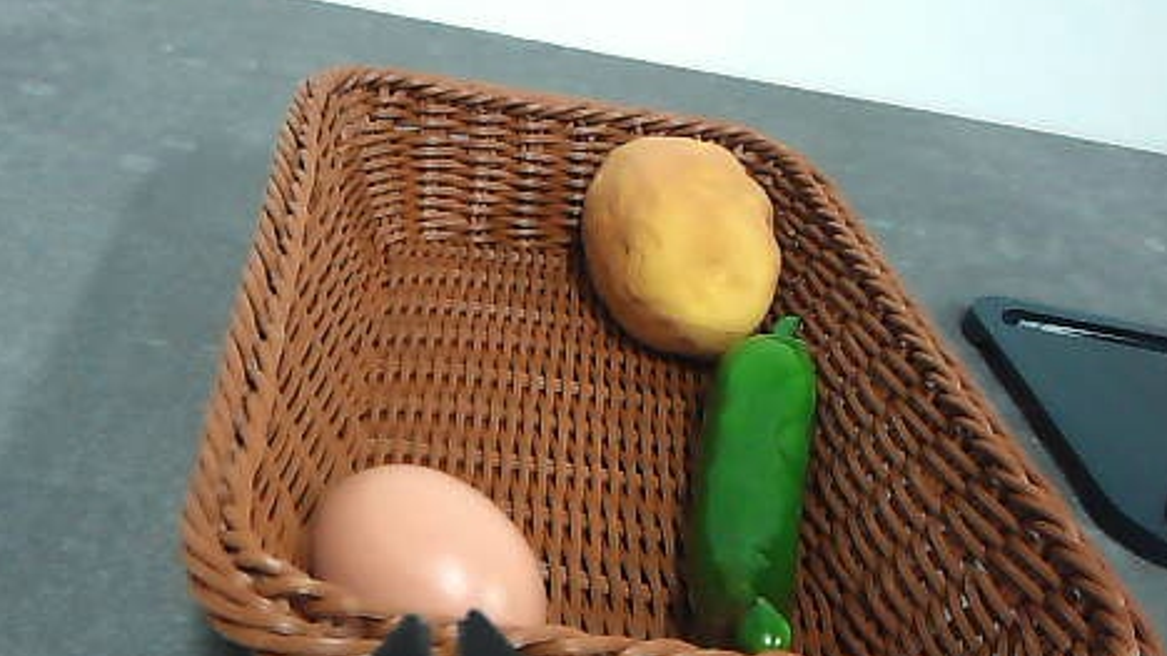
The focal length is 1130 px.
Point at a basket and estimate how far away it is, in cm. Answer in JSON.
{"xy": [280, 350], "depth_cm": 26.3}
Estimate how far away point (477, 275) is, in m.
0.423
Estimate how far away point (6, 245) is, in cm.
39.7
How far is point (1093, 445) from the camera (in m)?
0.406
